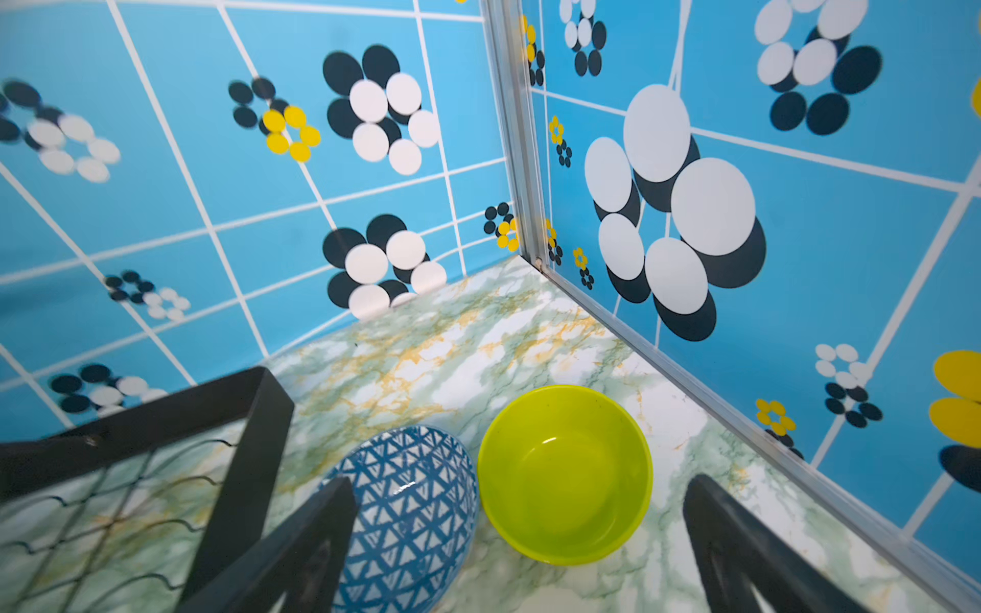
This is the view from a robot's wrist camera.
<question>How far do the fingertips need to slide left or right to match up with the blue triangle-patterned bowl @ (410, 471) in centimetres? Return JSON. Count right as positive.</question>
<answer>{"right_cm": -8.1}</answer>
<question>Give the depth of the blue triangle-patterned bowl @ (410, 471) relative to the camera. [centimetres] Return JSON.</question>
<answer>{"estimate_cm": 27.4}</answer>
